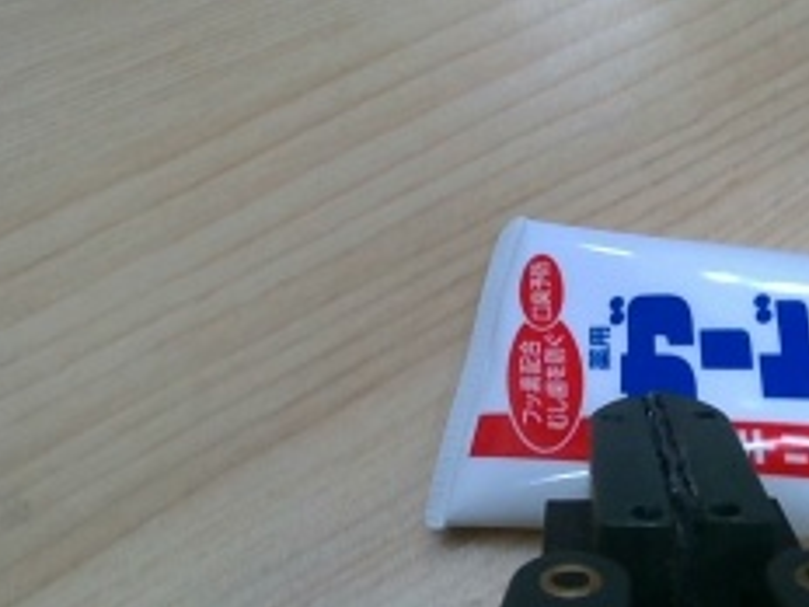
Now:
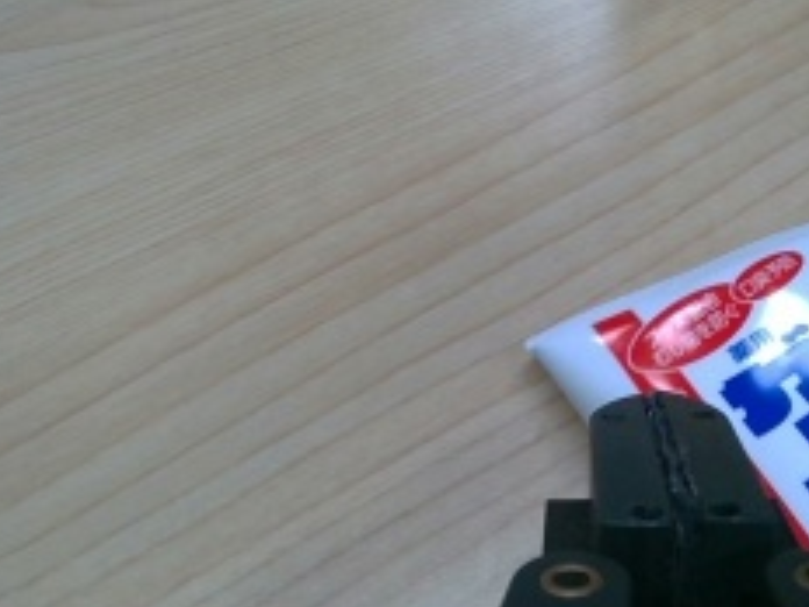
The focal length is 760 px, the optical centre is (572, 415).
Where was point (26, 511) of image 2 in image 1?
[190, 246]
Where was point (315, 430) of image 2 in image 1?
[441, 186]
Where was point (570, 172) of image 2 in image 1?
out of view
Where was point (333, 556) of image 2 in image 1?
[465, 278]
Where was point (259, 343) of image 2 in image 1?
[385, 121]
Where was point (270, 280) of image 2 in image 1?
[389, 73]
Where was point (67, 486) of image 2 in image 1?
[225, 228]
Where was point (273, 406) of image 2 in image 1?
[402, 168]
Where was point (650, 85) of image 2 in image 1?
out of view
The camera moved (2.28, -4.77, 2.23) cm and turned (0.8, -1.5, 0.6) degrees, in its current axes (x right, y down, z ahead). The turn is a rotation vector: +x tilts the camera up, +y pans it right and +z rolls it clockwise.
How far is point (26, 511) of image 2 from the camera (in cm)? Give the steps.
In image 1: (190, 246)
Lens distortion: small
Without the rotation = (190, 246) rotated by (-0.8, 1.5, -0.6) degrees = (214, 263)
Disparity in y = 263 - 511 = -248 px
Pixels from centre = 263 - 415 = -152 px
Depth = (focal length · move down - pixels from centre · move ahead) / disparity = (760 · (-4.77) - (-152) · 2.23) / (-248) = (-3625.2 - (-338.96)) / (-248) = -3286.24 / (-248) = 13.3 cm
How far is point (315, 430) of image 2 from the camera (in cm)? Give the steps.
In image 1: (441, 186)
Lens distortion: small
Without the rotation = (441, 186) rotated by (-0.8, 1.5, -0.6) degrees = (460, 200)
Disparity in y = 200 - 430 = -230 px
Pixels from centre = 200 - 415 = -215 px
Depth = (focal length · move down - pixels from centre · move ahead) / disparity = (760 · (-4.77) - (-215) · 2.23) / (-230) = (-3625.2 - (-479.45)) / (-230) = -3145.75 / (-230) = 13.7 cm
